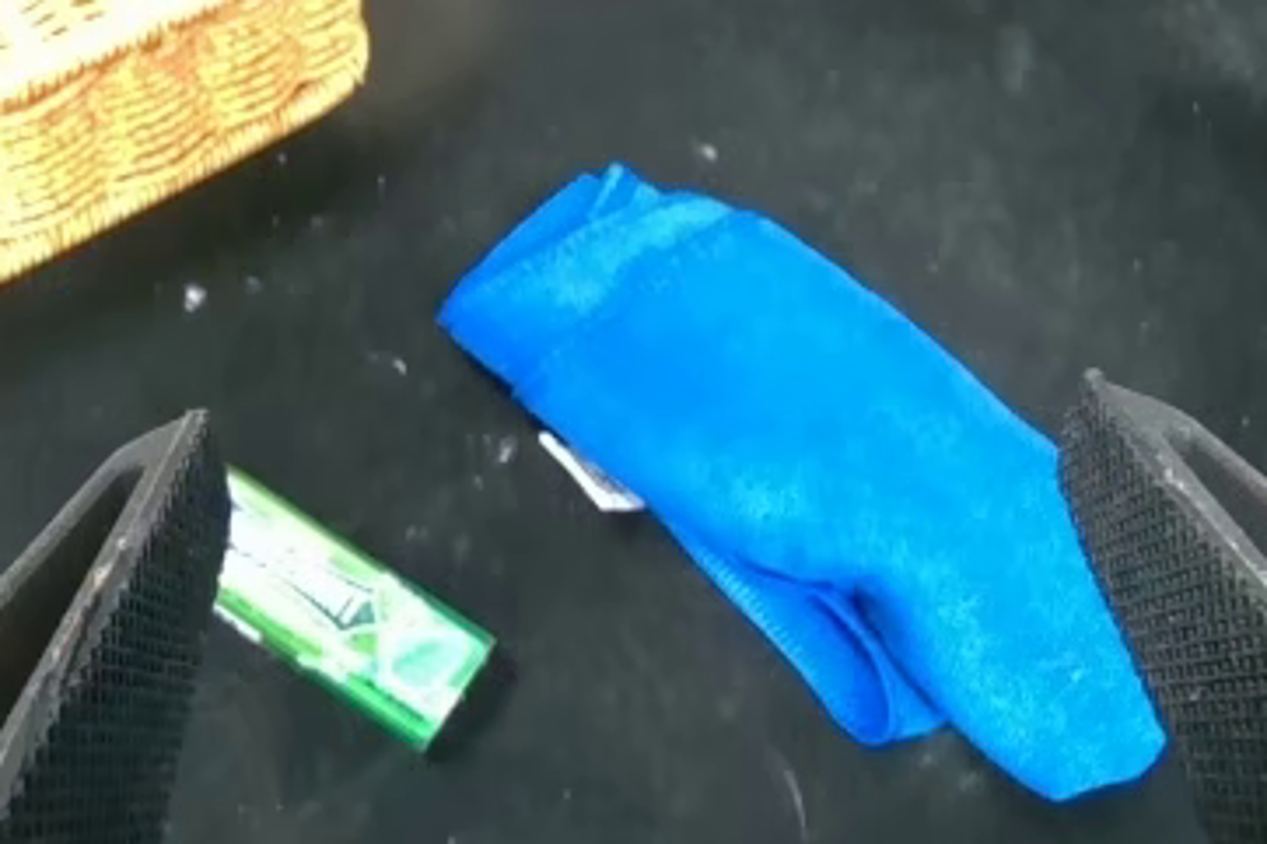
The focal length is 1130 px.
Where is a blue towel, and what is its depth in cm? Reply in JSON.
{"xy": [827, 457], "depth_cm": 26.2}
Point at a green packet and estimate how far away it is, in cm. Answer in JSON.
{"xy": [313, 600], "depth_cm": 25.9}
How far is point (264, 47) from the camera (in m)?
0.29
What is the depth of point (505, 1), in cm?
35.4
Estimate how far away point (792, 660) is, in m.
0.29
